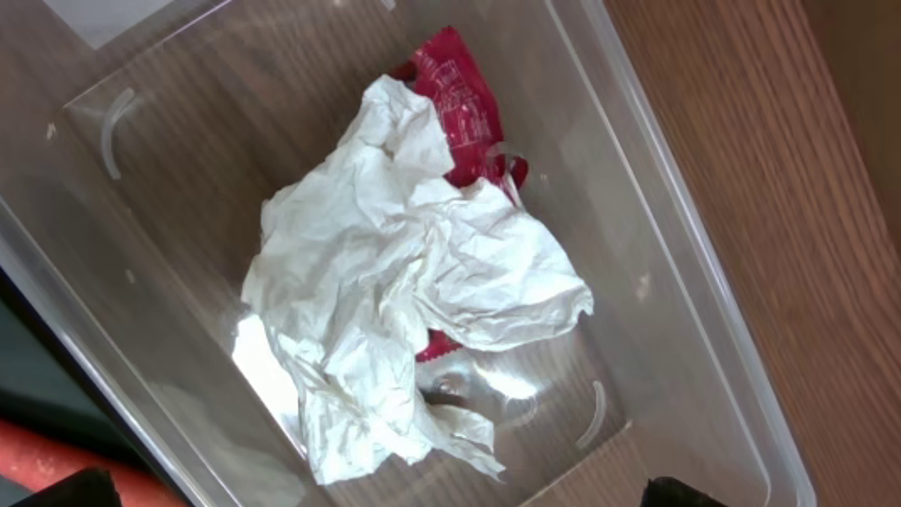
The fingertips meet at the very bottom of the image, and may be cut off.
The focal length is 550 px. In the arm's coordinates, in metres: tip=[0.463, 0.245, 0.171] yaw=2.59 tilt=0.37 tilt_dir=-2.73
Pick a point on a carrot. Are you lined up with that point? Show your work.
Carrot: pixel (32, 460)
Going straight down, the gripper lands at: (309, 335)
Offset right in the picture ≈ -0.116 m
Offset up in the picture ≈ -0.055 m
Picture right, in the arm's axes = (cos(yaw), sin(yaw)) = (cos(2.59), sin(2.59)) = (-0.852, 0.524)
Picture up, in the arm's axes = (-sin(yaw), cos(yaw)) = (-0.524, -0.852)
Move = offset right × picture right + offset up × picture up = -0.116 × (-0.852, 0.524) + (-0.055) × (-0.524, -0.852) = (0.128, -0.014) m
Target = tip + move = (0.463, 0.245) + (0.128, -0.014) = (0.591, 0.231) m
Distance to move = √(0.128² + (-0.014)²) = 0.129 m
Lined up (within 0.02 m)? 0.129 ≥ 0.02, so no
